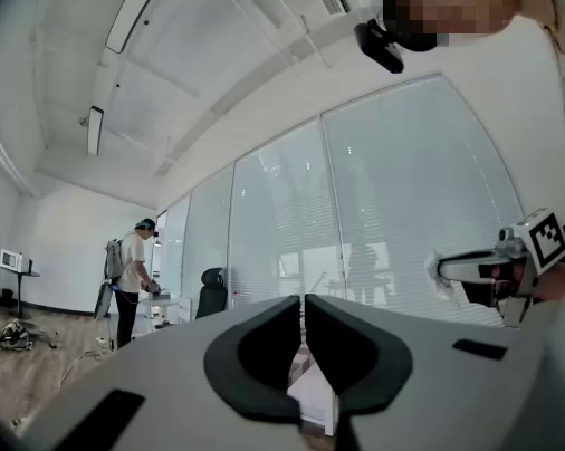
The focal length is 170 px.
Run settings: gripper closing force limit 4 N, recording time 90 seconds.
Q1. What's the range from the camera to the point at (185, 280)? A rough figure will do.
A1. 2.1 m

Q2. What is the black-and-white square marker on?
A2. The gripper device on the right

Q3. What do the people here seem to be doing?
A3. Using or testing hand-held grippers

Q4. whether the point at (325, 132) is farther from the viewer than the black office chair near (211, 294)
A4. no

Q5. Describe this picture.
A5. A wide, tilted view of a white room with large glass panels, where a person wearing a backpack and something on their head stands in the background, with dark gripper fingers in front and another hand-held gripper on the right.

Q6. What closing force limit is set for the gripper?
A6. The gripper's closing force limit is 4 N.

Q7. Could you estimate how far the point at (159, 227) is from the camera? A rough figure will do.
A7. 3.6 m

